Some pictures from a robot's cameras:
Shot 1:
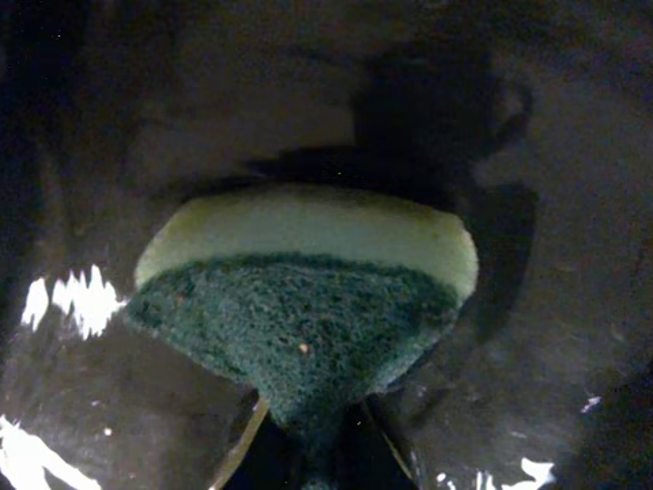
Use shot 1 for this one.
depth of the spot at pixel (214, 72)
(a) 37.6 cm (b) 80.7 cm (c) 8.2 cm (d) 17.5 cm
c
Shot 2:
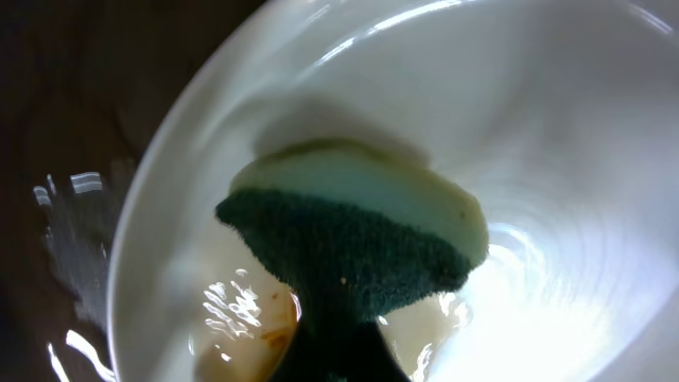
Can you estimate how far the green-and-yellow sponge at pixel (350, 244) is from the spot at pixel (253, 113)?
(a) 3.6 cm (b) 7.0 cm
a
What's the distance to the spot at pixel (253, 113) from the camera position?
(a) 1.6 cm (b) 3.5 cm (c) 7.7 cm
c
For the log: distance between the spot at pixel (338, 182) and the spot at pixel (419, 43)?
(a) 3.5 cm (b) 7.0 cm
a
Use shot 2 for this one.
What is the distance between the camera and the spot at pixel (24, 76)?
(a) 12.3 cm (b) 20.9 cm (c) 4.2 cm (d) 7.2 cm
d
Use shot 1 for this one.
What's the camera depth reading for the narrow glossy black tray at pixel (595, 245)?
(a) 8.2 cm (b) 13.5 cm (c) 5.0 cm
a
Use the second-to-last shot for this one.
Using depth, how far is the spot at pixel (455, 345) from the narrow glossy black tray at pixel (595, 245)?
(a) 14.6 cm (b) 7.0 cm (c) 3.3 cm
c
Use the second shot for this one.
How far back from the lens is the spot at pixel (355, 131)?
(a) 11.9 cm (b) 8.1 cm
b
